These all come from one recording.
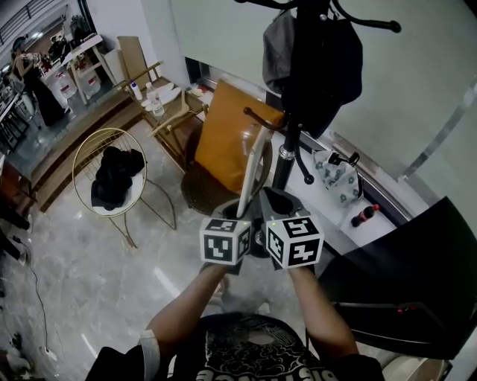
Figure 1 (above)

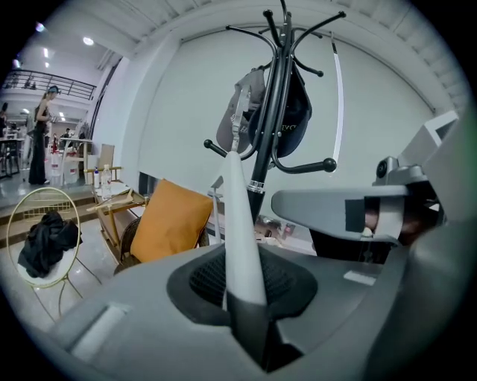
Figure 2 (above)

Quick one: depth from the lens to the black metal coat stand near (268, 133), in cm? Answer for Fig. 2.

The black metal coat stand near (268, 133) sits about 22 cm away.

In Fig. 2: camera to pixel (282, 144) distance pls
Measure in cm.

26 cm.

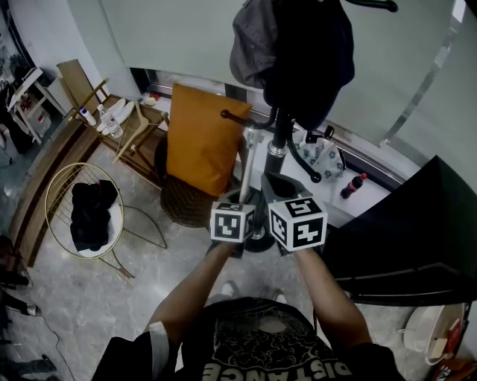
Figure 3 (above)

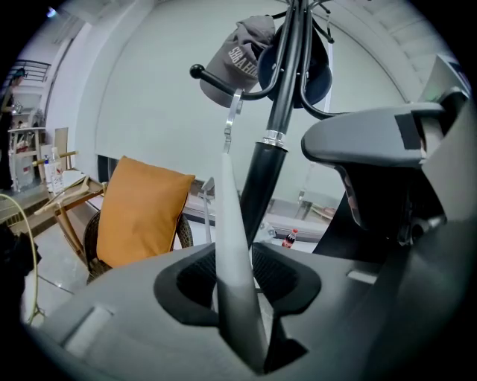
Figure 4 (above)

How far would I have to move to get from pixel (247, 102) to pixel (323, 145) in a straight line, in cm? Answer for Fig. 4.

Somewhere around 63 cm.

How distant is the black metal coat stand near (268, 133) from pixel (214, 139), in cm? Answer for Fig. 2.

Roughly 63 cm in a straight line.

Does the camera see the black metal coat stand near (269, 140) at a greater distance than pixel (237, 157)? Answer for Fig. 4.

no

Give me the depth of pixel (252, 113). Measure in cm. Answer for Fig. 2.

Looks like 26 cm.

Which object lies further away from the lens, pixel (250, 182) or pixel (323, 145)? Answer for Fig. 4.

Farther: pixel (250, 182)

